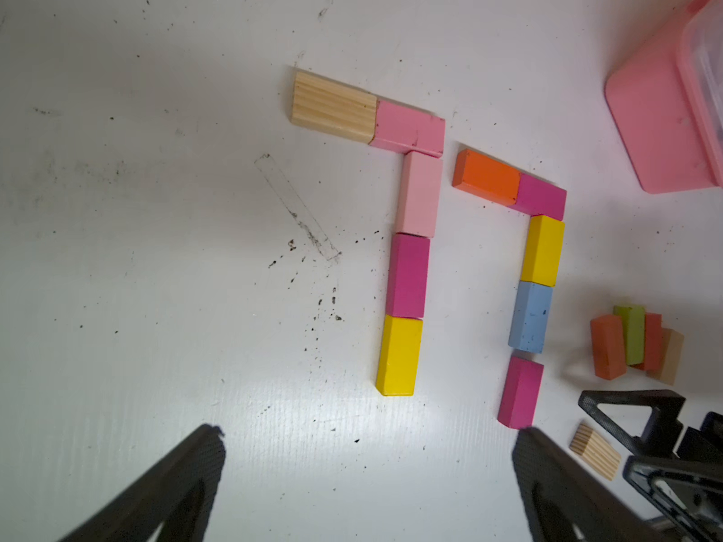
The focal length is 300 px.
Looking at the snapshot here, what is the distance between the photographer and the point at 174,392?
202 mm

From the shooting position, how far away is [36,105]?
7.02 inches

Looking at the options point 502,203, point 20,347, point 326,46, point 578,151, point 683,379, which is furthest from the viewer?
point 683,379

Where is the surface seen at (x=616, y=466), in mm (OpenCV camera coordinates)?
(278, 199, 321)

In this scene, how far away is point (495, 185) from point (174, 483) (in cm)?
27.4

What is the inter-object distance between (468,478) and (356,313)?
0.601 ft

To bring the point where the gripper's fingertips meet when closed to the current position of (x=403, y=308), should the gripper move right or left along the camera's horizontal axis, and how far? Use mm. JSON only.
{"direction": "right", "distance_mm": 30}

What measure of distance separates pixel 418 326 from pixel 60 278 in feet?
0.765

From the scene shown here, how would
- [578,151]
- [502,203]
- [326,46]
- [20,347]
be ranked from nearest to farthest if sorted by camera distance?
1. [20,347]
2. [326,46]
3. [502,203]
4. [578,151]

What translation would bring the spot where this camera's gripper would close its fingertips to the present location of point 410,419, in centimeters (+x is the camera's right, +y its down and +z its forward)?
(3.9, 6.8, 16.1)

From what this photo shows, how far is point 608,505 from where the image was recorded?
62mm

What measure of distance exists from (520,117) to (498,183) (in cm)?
7.8

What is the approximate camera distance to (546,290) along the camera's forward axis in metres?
0.282

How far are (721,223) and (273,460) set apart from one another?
61.7cm

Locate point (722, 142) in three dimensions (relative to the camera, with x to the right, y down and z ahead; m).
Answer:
(0.331, -0.111, 0.266)

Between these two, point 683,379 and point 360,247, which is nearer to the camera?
point 360,247

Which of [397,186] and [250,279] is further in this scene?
[397,186]

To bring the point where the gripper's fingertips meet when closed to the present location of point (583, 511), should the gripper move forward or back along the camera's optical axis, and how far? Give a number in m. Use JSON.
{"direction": "back", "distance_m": 0.031}

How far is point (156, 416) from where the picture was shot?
7.86 inches

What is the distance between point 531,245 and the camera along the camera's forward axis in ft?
0.934

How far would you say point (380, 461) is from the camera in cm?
24.8

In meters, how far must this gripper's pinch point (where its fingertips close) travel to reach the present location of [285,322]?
0.141

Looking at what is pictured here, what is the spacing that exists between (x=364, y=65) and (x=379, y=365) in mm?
223

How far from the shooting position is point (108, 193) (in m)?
0.189

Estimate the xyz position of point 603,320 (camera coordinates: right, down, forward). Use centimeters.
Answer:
(25.9, 5.0, 31.5)

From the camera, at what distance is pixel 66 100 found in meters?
0.182

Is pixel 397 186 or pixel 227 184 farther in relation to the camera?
pixel 397 186
